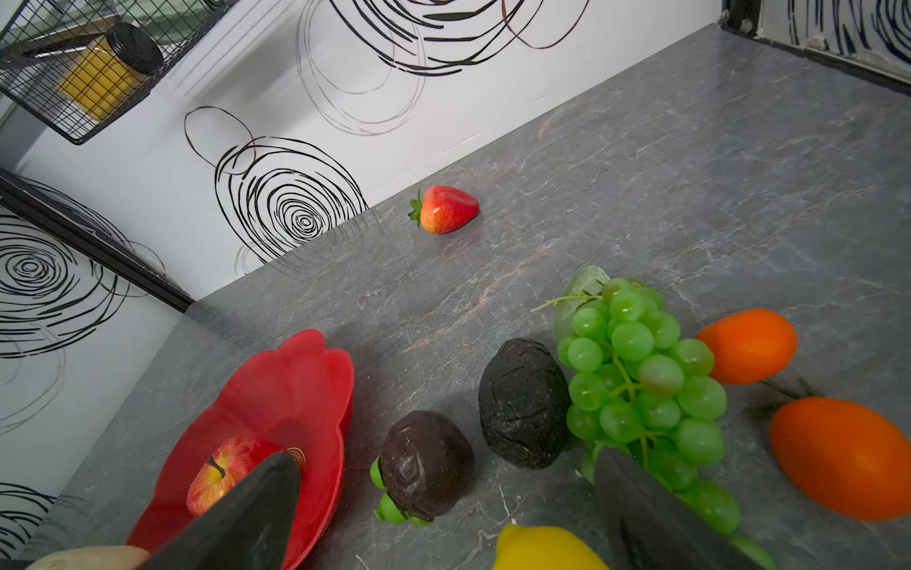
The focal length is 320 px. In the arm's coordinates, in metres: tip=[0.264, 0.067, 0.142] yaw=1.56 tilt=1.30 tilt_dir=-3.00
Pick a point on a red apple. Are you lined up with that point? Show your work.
Red apple: at (238, 454)
Going straight down, the gripper lands at: (534, 526)
Gap right in the image ~ -0.225 m
Gap up in the image ~ 0.062 m
Image right, in the arm's axes = (cos(yaw), sin(yaw)) = (cos(1.56), sin(1.56)) = (0.011, 1.000)
Image up, in the arm's axes = (-sin(yaw), cos(yaw)) = (-1.000, 0.011)
Move = gap right * image right + gap up * image up = -0.225 * (0.011, 1.000) + 0.062 * (-1.000, 0.011) = (-0.064, -0.224) m
Goal = tip + move = (0.264, 0.067) + (-0.064, -0.224) = (0.200, -0.157) m
Distance to move = sqrt((-0.064)**2 + (-0.224)**2) = 0.233 m
Lined up (within 0.02 m)? 0.233 >= 0.02, so no
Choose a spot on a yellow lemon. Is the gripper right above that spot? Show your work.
Yellow lemon: at (539, 547)
Going straight down, the gripper lands at: (534, 526)
Gap right in the image ~ 0.001 m
Gap up in the image ~ -0.008 m
Image right, in the arm's axes = (cos(yaw), sin(yaw)) = (cos(1.56), sin(1.56)) = (0.011, 1.000)
Image up, in the arm's axes = (-sin(yaw), cos(yaw)) = (-1.000, 0.011)
Move = gap right * image right + gap up * image up = 0.001 * (0.011, 1.000) + (-0.008) * (-1.000, 0.011) = (0.008, 0.001) m
Goal = tip + move = (0.264, 0.067) + (0.008, 0.001) = (0.272, 0.068) m
Distance to move = sqrt(0.008**2 + 0.001**2) = 0.008 m
Lined up (within 0.02 m)? 0.008 < 0.02, so yes
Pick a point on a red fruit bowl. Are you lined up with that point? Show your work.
Red fruit bowl: at (283, 402)
Going straight down, the gripper lands at: (534, 526)
Gap right in the image ~ -0.272 m
Gap up in the image ~ 0.137 m
Image right, in the arm's axes = (cos(yaw), sin(yaw)) = (cos(1.56), sin(1.56)) = (0.011, 1.000)
Image up, in the arm's axes = (-sin(yaw), cos(yaw)) = (-1.000, 0.011)
Move = gap right * image right + gap up * image up = -0.272 * (0.011, 1.000) + 0.137 * (-1.000, 0.011) = (-0.140, -0.270) m
Goal = tip + move = (0.264, 0.067) + (-0.140, -0.270) = (0.124, -0.203) m
Distance to move = sqrt((-0.140)**2 + (-0.270)**2) = 0.304 m
Lined up (within 0.02 m)? 0.304 >= 0.02, so no
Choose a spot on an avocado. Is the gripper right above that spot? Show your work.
Avocado: at (523, 393)
Going straight down, the gripper lands at: (534, 526)
Gap right in the image ~ 0.007 m (measured in the arm's xy plane; from this camera angle, the point appears left of the landing spot)
Gap up in the image ~ 0.059 m
Image right, in the arm's axes = (cos(yaw), sin(yaw)) = (cos(1.56), sin(1.56)) = (0.011, 1.000)
Image up, in the arm's axes = (-sin(yaw), cos(yaw)) = (-1.000, 0.011)
Move = gap right * image right + gap up * image up = 0.007 * (0.011, 1.000) + 0.059 * (-1.000, 0.011) = (-0.059, 0.008) m
Goal = tip + move = (0.264, 0.067) + (-0.059, 0.008) = (0.205, 0.075) m
Distance to move = sqrt((-0.059)**2 + 0.008**2) = 0.060 m
Lined up (within 0.02 m)? 0.060 >= 0.02, so no
